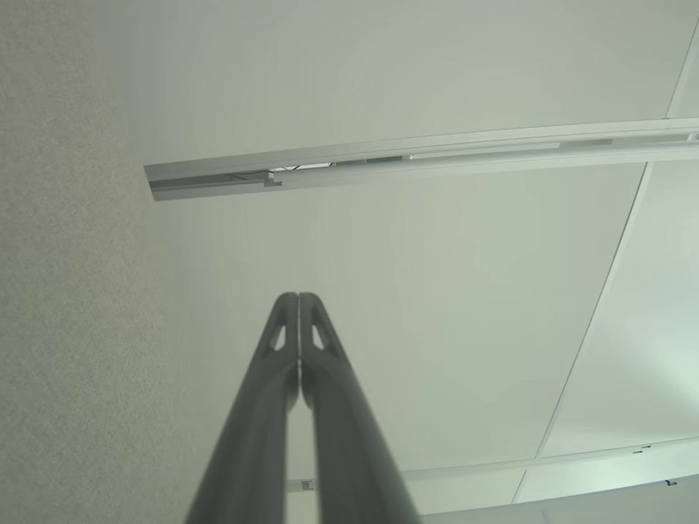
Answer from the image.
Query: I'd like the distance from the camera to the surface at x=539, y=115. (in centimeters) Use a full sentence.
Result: Seen from the camera, the surface at x=539, y=115 lies at a depth of 72.0 cm.
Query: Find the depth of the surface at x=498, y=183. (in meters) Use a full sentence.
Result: The surface at x=498, y=183 is at a depth of 0.771 m.
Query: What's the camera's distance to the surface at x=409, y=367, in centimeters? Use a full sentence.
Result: In camera coordinates, the surface at x=409, y=367 has a depth of 95.2 cm.
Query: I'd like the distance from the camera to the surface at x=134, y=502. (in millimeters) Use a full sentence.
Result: The distance between the lens and the surface at x=134, y=502 is 228 mm.
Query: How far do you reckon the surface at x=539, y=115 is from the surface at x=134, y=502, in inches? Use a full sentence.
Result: The vector from the surface at x=539, y=115 to the surface at x=134, y=502 has a length of 33.1 in.
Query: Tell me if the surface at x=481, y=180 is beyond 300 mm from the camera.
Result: yes
